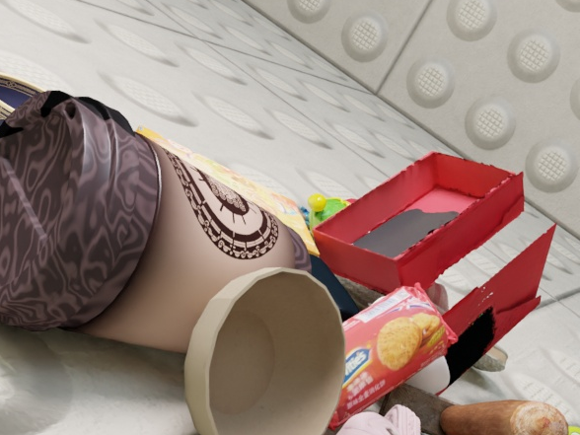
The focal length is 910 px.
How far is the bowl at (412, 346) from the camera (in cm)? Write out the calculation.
Edge pixels: (417, 285), (416, 387)
True size across the view ≈ 10.4 cm
Apparent size = √((417 − 416)² + (387 − 285)²) = 102 px
Distance from the camera = focal length × true size / apparent size = 910 × 10.4 / 102 = 92.8 cm
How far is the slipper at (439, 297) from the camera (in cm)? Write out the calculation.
Edge pixels: (337, 276), (505, 365)
True size across the view ≈ 23.3 cm
Apparent size = √((505 − 337)² + (365 − 276)²) = 190 px
Distance from the camera = focal length × true size / apparent size = 910 × 23.3 / 190 = 111.6 cm
